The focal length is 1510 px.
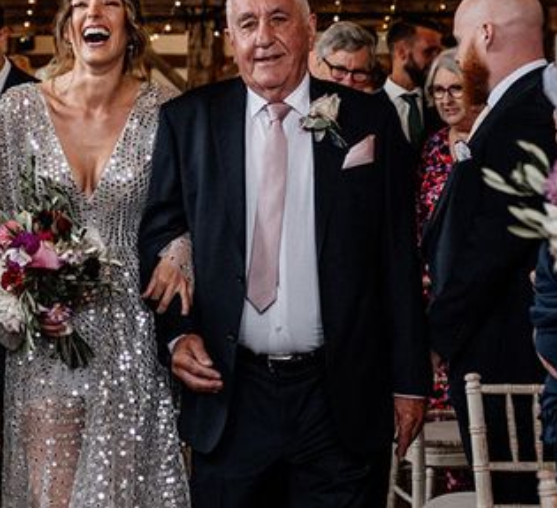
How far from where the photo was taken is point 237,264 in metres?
3.47

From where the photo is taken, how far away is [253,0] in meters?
3.48

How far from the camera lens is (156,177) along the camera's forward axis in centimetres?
365

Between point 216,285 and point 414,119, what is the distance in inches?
141

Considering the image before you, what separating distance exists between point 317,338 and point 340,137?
18.4 inches

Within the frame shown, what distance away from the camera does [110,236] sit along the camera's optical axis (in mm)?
3854

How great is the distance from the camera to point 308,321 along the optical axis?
348cm

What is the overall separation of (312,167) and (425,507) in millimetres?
1109

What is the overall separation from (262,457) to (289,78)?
88 cm

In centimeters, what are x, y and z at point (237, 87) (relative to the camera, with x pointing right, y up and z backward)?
(-10, 40, -360)

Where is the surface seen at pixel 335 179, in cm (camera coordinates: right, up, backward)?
(13, 17, -347)

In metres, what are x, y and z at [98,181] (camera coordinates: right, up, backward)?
(-0.46, 0.19, -3.87)

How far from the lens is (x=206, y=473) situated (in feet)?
11.7

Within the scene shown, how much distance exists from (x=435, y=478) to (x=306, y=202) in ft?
7.50

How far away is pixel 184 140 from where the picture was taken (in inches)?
142

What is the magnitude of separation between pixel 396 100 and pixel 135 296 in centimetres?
342

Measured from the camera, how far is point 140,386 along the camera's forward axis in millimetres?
3873

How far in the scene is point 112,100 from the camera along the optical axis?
3923 millimetres
